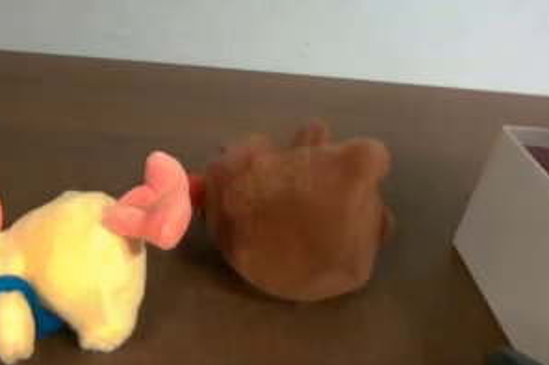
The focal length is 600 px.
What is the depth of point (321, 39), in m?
0.628
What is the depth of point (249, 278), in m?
0.340
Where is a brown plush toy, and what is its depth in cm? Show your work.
Pixel: (288, 199)
Opposite edges: (212, 235), (378, 196)
Size in the image = sqrt((378 - 212)**2 + (235 - 196)**2) = 171 px
True size ~ 9.6 cm
Distance = focal length * true size / size in the image = 600 * 9.6 / 171 = 33.7 cm
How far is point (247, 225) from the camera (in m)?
0.334
